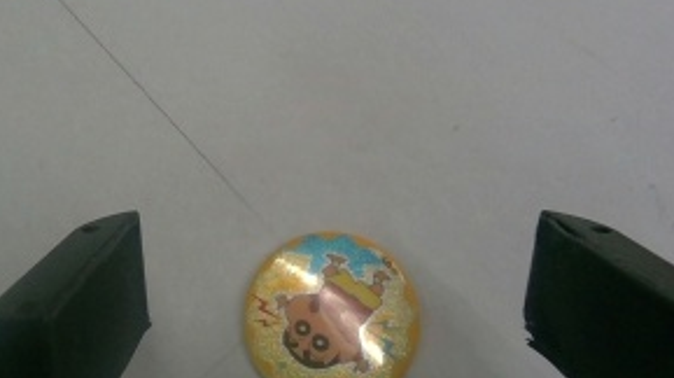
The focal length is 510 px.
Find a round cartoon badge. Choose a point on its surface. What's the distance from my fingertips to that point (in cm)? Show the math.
Where the fingertips would meet: at (330, 241), depth: about 11.2 cm
Round cartoon badge: at (330, 318), depth: about 12.5 cm
Forward = object depth - fingertip depth = 12.5 - 11.2 = 1.3 cm
Right of the fingertips: about 0.1 cm
Down from the fingertips: about 2.0 cm
Total distance = sqrt(forward^2 + right^2 + down^2) = sqrt(1.3^2 + 0.1^2 + 2.0^2) = 2.4 cm
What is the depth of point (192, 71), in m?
0.16
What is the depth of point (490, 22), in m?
0.16
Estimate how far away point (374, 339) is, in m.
0.12
